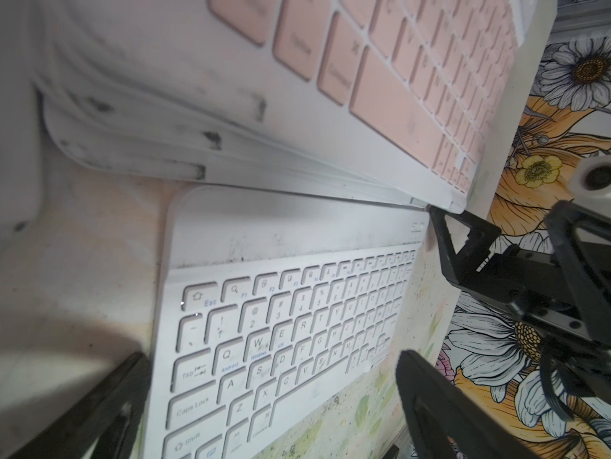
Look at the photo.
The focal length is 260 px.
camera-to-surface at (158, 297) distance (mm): 88
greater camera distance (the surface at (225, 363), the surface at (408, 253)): surface at (408, 253)
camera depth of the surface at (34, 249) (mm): 60
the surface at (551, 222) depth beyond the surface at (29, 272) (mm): 114
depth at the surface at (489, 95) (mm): 173
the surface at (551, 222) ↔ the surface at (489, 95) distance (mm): 82
